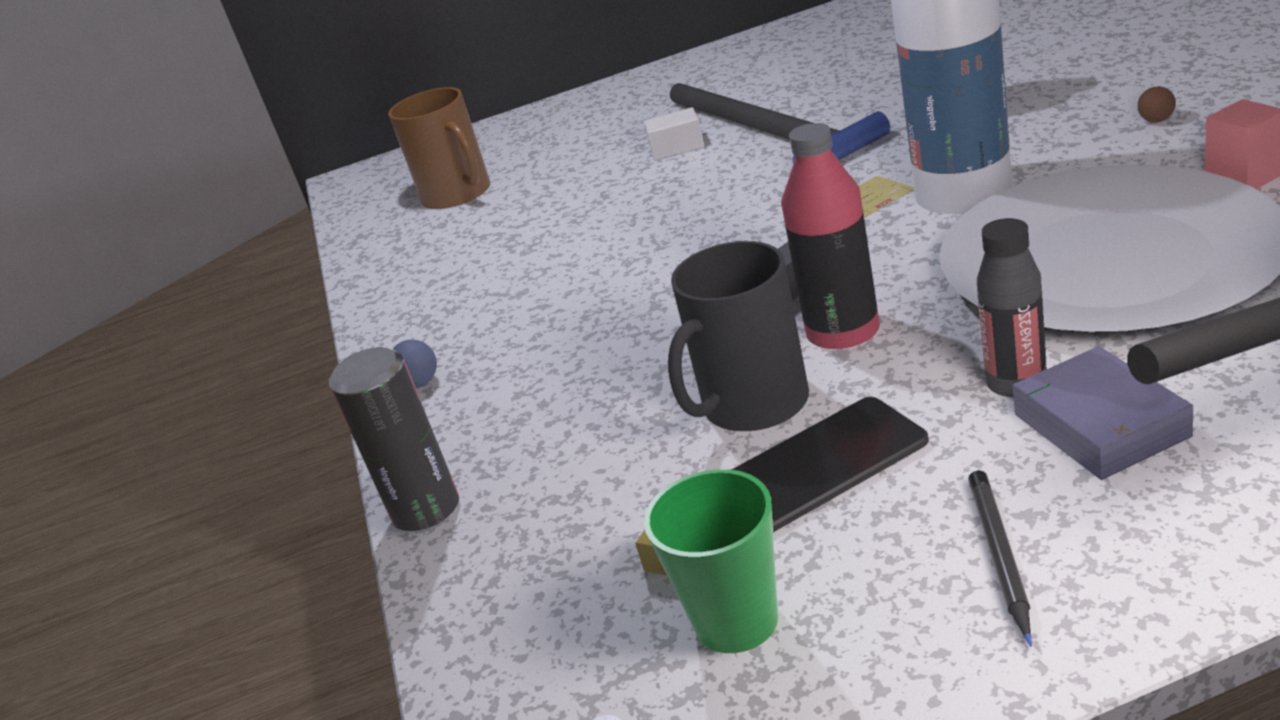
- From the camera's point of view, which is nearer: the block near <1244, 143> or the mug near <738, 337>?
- Should be the mug.
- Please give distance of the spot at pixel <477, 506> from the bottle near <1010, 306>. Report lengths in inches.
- Around 15.9 inches, point to point.
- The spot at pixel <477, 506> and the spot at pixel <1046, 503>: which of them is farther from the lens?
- That's the spot at pixel <477, 506>.
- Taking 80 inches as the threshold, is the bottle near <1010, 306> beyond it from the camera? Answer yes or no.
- no
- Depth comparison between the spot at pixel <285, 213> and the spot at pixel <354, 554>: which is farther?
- The spot at pixel <285, 213> is further away.
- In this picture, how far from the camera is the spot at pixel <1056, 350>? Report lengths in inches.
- Roughly 34.3 inches.
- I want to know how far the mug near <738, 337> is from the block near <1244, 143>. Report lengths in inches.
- About 18.6 inches apart.
